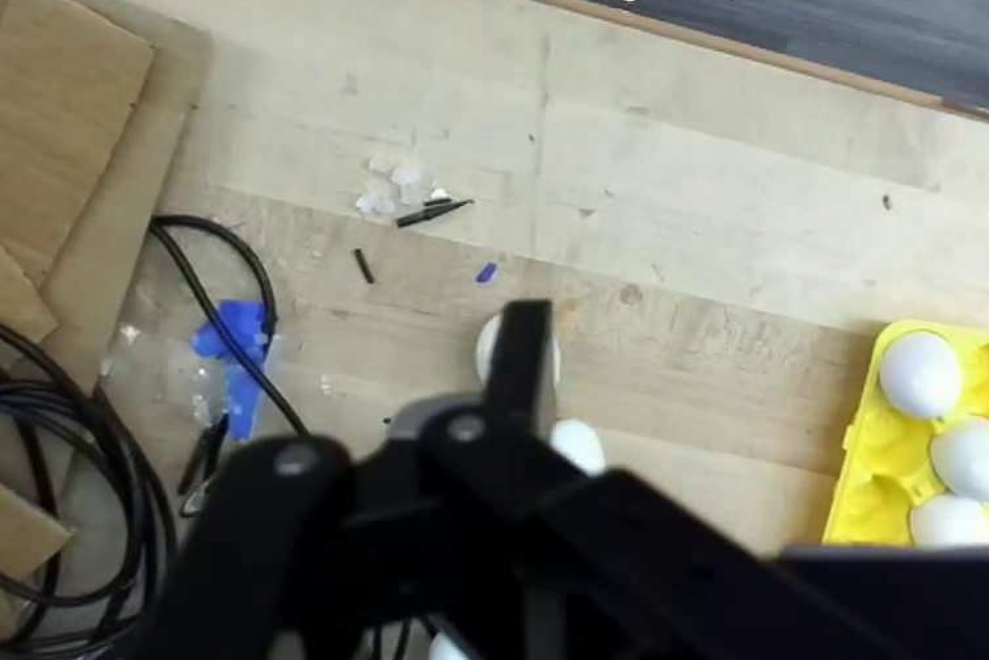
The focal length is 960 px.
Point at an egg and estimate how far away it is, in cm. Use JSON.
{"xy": [918, 360], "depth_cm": 52.2}
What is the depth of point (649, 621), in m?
0.081
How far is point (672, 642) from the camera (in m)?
0.078
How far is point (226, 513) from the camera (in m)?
0.098
